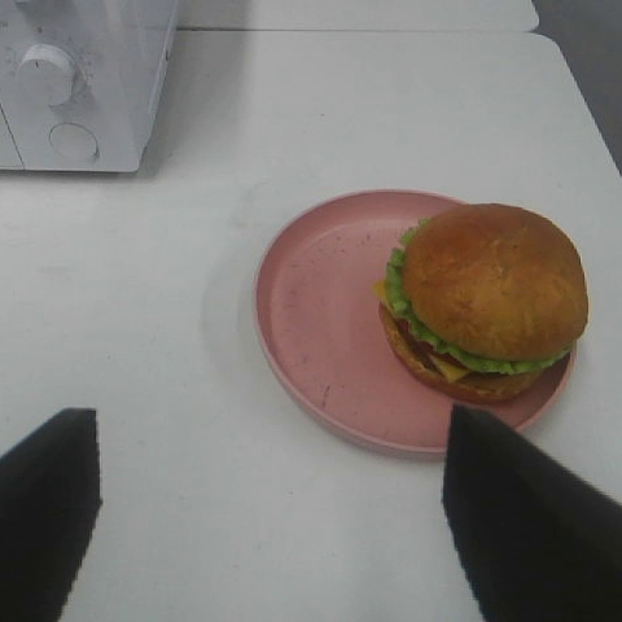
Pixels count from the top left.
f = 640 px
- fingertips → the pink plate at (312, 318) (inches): 12.8
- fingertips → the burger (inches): 9.9
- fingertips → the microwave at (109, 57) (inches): 15.4
